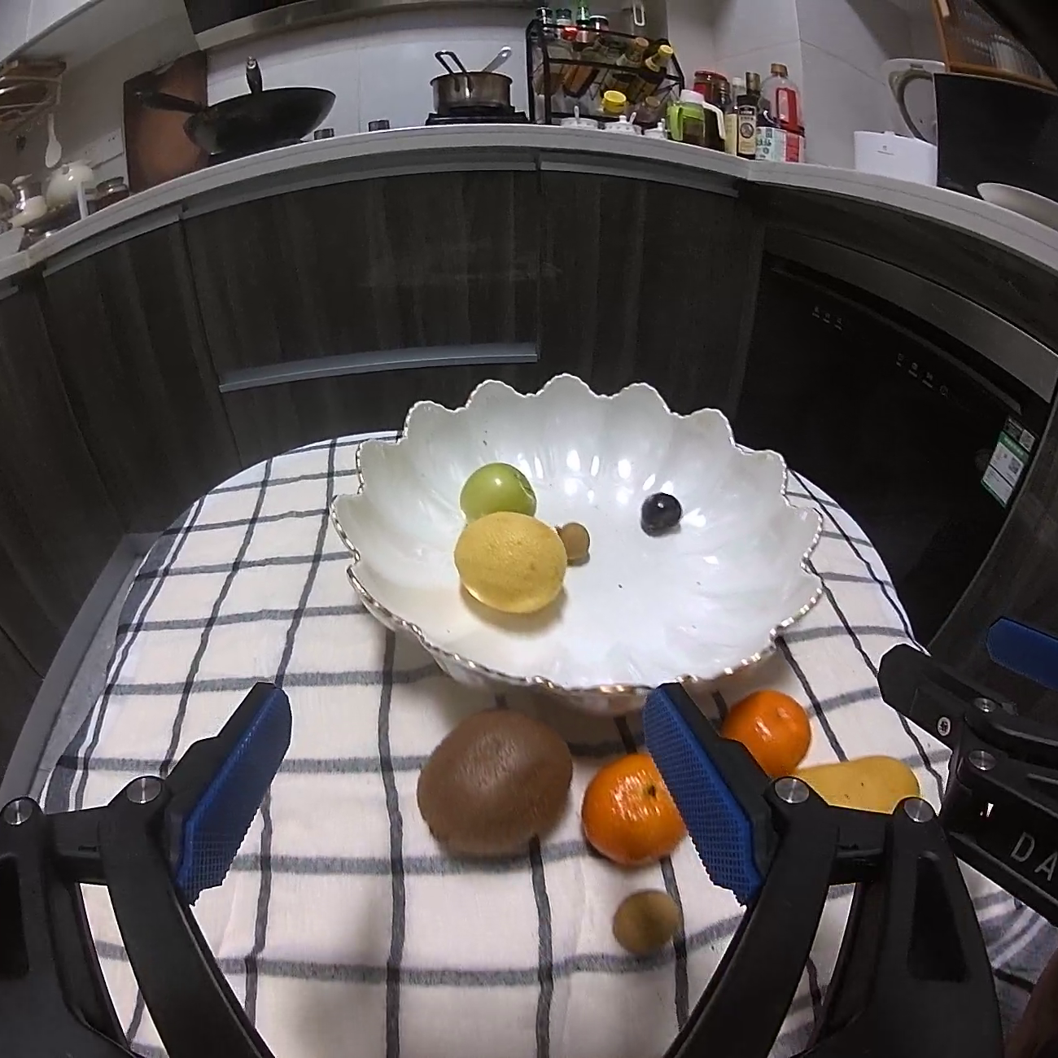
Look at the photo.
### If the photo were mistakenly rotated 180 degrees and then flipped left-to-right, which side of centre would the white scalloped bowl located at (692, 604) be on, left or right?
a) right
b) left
a

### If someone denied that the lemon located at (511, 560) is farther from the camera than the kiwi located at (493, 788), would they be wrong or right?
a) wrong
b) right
a

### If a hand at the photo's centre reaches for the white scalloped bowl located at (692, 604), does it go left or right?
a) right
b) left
a

